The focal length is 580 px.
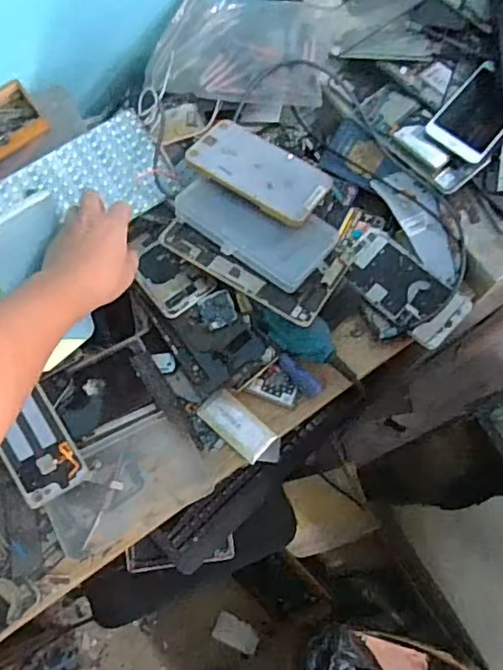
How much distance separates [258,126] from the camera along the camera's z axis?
0.762 m

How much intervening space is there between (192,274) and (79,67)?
303 mm

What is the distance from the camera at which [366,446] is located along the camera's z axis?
132.9 cm

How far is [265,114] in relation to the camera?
0.762 metres

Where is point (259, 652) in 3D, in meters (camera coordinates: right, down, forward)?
(0.017, 0.675, 1.185)

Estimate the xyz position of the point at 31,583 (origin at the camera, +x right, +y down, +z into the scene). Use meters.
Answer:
(-0.235, 0.266, 0.591)

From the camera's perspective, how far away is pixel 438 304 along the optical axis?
0.692 meters

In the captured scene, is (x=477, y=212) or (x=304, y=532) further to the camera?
(x=304, y=532)

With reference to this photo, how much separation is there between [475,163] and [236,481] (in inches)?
23.32

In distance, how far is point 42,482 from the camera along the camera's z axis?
0.593m

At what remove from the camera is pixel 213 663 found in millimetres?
1193

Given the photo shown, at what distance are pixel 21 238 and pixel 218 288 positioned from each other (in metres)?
0.220

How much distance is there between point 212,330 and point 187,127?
274 millimetres

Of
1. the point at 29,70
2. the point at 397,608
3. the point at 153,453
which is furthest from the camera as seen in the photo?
the point at 397,608

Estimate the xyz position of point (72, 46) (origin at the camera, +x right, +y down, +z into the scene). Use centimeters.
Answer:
(-21.8, -34.8, 72.2)

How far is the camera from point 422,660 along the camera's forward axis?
1086 mm

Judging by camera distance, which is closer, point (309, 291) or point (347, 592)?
point (309, 291)

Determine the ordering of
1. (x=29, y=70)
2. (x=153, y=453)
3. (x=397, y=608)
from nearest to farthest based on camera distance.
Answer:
(x=153, y=453) → (x=29, y=70) → (x=397, y=608)

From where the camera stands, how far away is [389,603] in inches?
46.51

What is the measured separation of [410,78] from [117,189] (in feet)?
1.273

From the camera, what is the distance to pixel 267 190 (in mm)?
682

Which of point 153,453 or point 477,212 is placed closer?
point 153,453

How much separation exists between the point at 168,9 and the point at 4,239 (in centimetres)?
40.9
